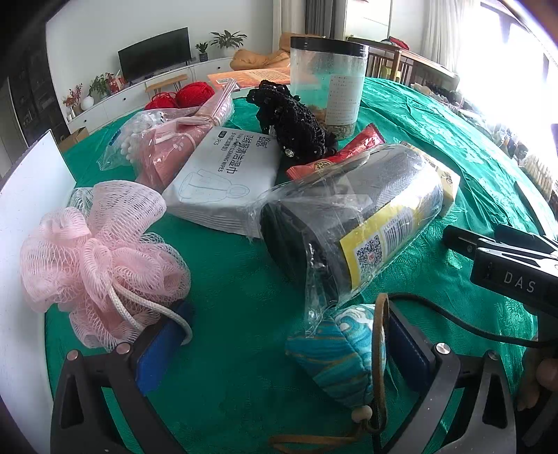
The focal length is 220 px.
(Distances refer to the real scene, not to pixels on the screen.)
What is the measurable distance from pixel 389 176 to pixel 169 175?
0.516ft

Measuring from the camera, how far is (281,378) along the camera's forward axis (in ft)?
0.29

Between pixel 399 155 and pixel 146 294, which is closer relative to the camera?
pixel 146 294

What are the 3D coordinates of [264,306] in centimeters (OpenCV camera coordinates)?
(-0.9, 3.5, 11.1)

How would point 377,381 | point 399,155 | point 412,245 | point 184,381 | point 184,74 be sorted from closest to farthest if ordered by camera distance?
1. point 377,381
2. point 184,381
3. point 399,155
4. point 412,245
5. point 184,74

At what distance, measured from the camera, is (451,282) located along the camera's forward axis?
0.375 ft

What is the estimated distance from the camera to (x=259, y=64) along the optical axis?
134.3 centimetres

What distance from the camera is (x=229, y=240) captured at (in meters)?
0.14

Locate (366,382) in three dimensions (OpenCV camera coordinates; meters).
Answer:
(0.033, 0.055, 0.066)

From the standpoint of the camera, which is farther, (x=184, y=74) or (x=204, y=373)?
(x=184, y=74)

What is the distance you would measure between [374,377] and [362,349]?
1.3 centimetres

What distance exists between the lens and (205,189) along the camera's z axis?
0.14m

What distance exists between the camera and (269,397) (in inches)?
3.26

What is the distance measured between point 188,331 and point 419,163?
0.16 metres

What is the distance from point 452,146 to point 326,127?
244 millimetres

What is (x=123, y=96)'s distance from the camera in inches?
60.09

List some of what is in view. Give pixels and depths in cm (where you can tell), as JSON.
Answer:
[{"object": "bagged pink cloth", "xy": [167, 139], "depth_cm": 14.1}, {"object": "pink mesh bath puff", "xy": [98, 258]}, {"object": "white board", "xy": [17, 243]}, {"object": "teal patterned pouch", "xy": [338, 352], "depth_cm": 7.3}, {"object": "green tablecloth", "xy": [226, 265], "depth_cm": 12.6}, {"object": "grey wipes pack", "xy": [223, 175], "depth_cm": 14.8}]

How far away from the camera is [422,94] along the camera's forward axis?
0.47 m
